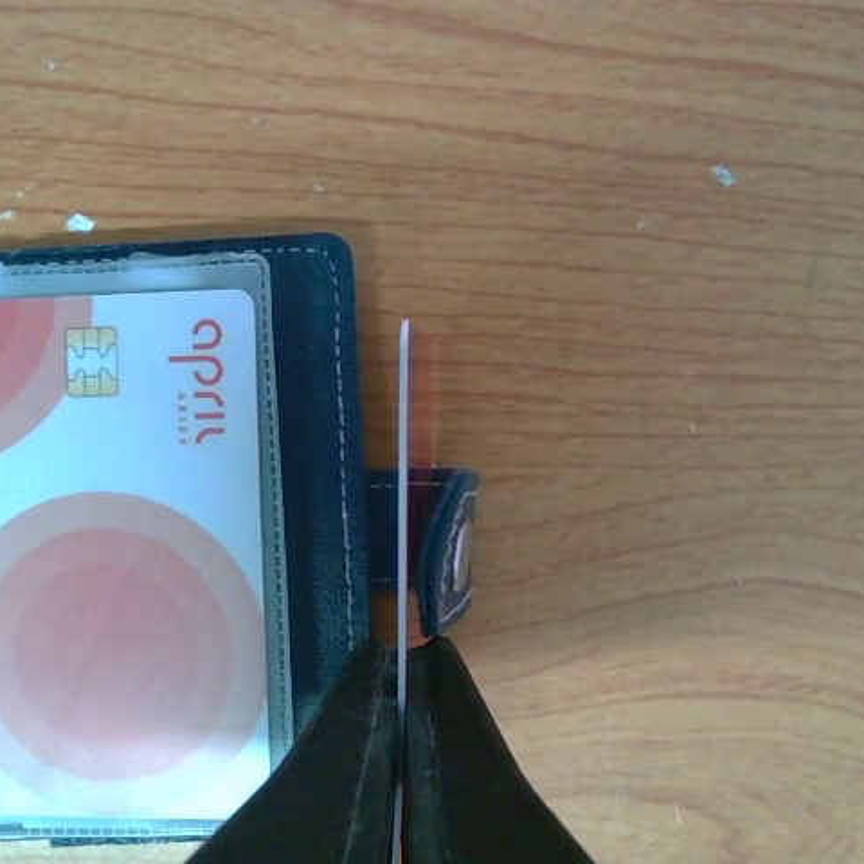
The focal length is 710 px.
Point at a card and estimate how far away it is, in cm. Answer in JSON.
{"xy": [101, 508], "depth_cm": 11.2}
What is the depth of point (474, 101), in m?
0.125
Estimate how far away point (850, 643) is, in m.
0.131
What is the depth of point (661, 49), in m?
0.126
